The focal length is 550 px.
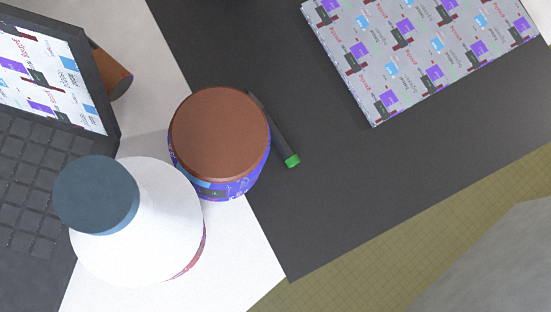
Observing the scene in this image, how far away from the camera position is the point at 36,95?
0.444 m

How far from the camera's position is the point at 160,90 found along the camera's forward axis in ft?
1.729

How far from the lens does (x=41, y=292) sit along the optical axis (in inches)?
18.41

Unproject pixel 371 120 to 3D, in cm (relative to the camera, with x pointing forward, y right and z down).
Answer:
(54.1, 9.5, -3.5)

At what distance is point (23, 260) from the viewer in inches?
18.56

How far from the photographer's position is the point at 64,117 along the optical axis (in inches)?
18.81

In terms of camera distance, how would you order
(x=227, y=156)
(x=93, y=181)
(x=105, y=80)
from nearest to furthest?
(x=93, y=181) → (x=227, y=156) → (x=105, y=80)

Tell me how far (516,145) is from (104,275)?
428 mm

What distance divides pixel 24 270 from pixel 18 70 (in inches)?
6.96

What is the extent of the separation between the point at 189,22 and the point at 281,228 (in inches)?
8.75

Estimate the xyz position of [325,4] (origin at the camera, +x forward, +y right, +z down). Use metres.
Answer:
(0.553, 0.050, -0.153)

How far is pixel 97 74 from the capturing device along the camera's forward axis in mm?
384

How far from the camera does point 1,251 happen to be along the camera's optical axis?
0.471 meters

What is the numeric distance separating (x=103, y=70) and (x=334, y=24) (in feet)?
0.749

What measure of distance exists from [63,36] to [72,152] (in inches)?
7.33

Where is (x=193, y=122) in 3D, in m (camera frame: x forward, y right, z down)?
(0.414, -0.062, -0.025)

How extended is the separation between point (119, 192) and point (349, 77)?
1.211 feet

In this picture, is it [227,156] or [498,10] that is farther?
[498,10]

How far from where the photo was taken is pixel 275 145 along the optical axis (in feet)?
1.701

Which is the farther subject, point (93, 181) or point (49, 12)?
point (49, 12)

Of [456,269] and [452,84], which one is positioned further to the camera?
[456,269]

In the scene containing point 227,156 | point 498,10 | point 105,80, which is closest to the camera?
point 227,156

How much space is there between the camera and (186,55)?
0.536m
